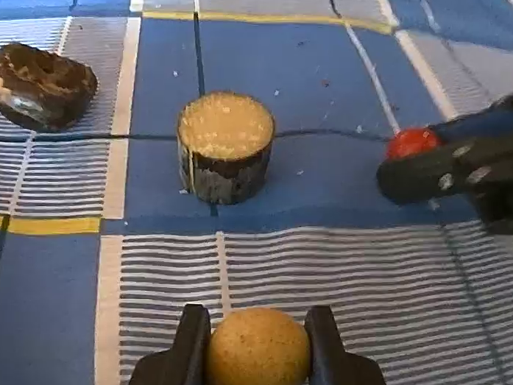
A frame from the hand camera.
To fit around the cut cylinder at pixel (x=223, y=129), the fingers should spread 3 cm.
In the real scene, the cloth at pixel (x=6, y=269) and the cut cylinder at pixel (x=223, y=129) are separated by 9 cm, point to point.
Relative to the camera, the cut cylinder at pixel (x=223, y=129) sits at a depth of 16 cm.
